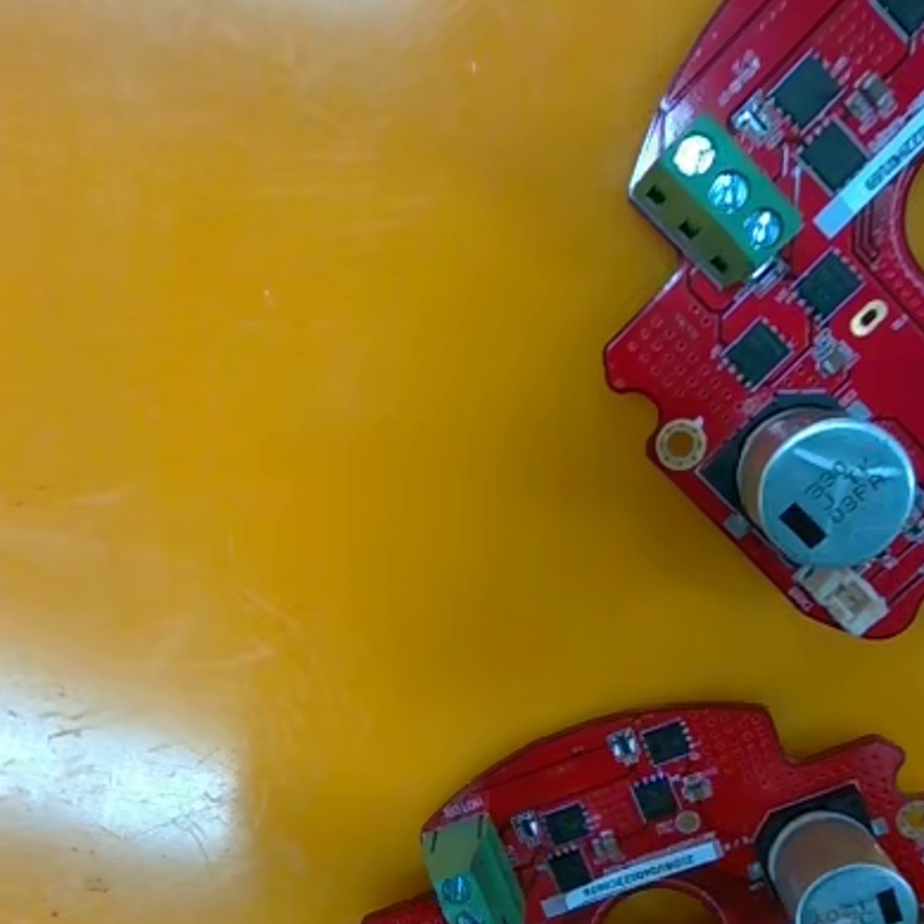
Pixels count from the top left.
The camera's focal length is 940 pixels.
What depth does the camera see the green block @ (x=706, y=195) at? Answer in mm.
92 millimetres
Any idea how wide the green block @ (x=706, y=195) is? Answer in mm.
15 millimetres
